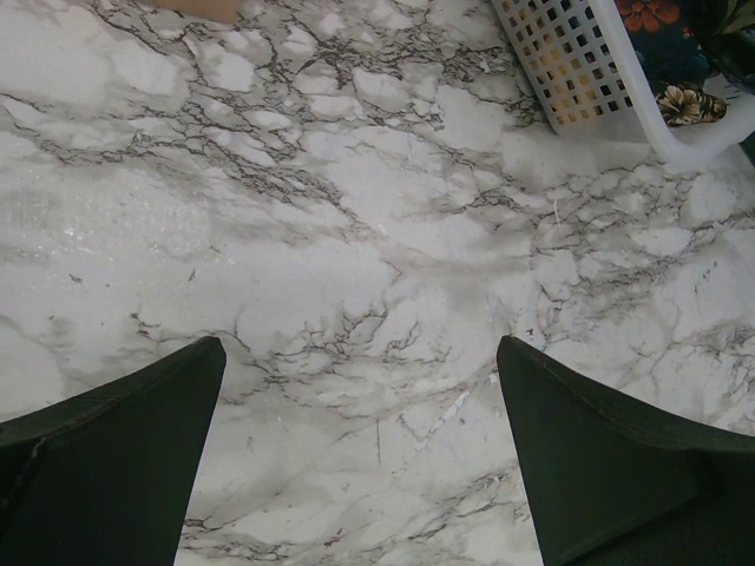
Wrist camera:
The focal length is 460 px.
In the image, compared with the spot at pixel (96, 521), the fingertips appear higher.
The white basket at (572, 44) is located 232 mm from the end effector's fingertips.
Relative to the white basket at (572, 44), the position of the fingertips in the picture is lower.
